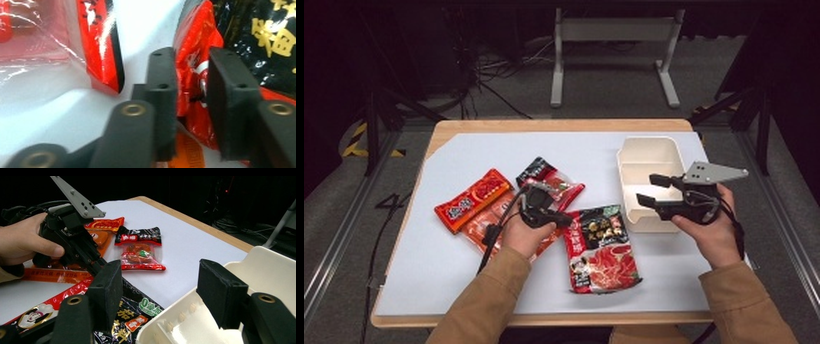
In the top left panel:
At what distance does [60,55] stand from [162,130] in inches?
1.95

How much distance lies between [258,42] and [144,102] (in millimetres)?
70

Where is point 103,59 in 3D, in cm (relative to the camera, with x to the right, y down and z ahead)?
(-1.7, -0.9, 10.1)

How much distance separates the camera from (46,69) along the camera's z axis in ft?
0.346

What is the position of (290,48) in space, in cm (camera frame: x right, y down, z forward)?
(7.2, -1.8, 12.4)

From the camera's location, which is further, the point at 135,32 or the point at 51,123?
the point at 135,32

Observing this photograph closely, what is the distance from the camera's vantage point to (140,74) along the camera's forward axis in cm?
11.8

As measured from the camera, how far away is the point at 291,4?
5.22 inches

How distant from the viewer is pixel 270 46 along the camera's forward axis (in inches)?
4.65

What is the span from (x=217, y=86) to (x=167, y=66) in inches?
0.74

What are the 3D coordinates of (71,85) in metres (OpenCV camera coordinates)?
(-0.031, 0.001, 0.108)

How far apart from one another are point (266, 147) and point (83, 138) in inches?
2.65

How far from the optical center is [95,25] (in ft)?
0.342

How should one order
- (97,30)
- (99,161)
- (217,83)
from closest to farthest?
(99,161) → (217,83) → (97,30)

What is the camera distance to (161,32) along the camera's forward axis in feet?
0.424

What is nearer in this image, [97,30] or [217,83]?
[217,83]

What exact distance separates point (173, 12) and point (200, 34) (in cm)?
4.1

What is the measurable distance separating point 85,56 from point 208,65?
46mm

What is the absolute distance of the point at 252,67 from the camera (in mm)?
111

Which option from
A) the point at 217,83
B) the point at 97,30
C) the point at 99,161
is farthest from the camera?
the point at 97,30

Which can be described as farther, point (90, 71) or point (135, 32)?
point (135, 32)

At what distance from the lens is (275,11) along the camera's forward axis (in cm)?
13.1

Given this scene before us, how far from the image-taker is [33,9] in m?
0.096
